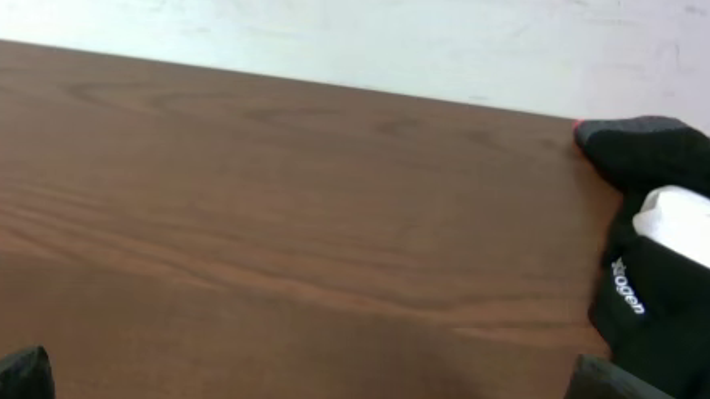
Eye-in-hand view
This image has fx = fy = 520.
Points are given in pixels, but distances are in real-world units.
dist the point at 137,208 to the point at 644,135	45 centimeters
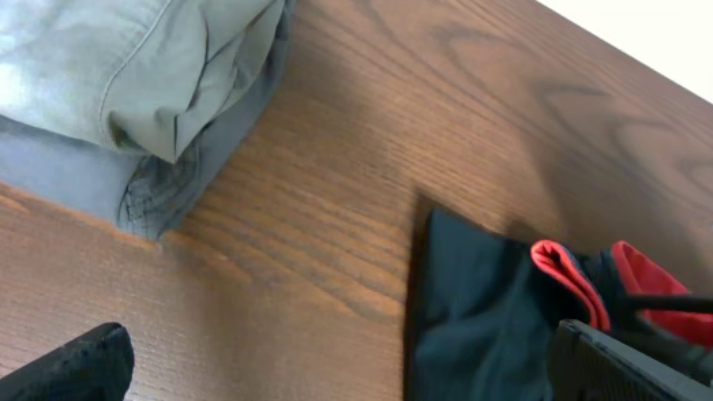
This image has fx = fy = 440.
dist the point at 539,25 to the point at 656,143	18 centimeters
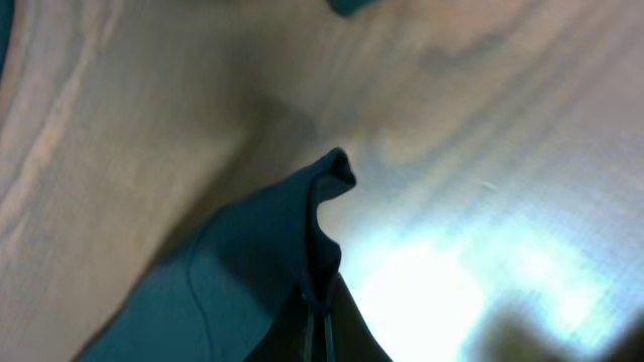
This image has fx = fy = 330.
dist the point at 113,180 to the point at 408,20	22 centimeters
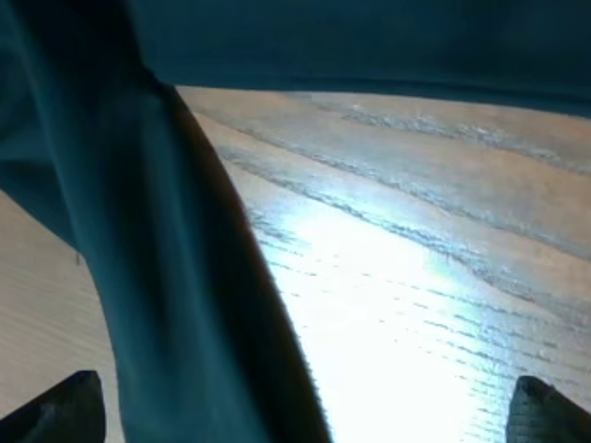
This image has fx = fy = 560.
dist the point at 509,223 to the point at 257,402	12 centimeters
